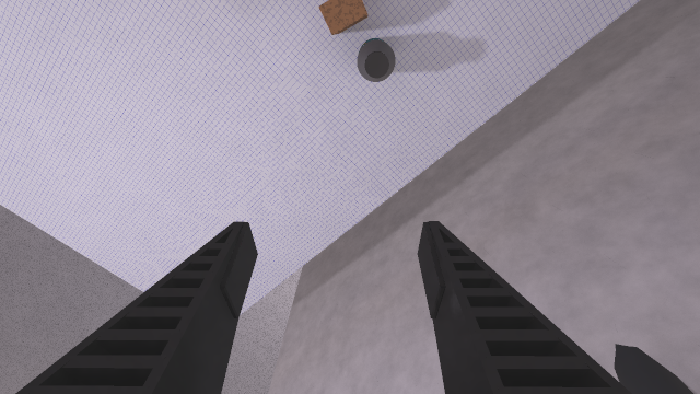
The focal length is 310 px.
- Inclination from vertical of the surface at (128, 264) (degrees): 90 degrees
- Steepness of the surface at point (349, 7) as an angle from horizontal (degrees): 0 degrees
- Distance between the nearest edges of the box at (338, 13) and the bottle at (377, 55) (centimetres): 2.9 cm
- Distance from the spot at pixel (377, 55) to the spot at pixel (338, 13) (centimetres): 7.0 cm
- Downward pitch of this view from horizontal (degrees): 62 degrees
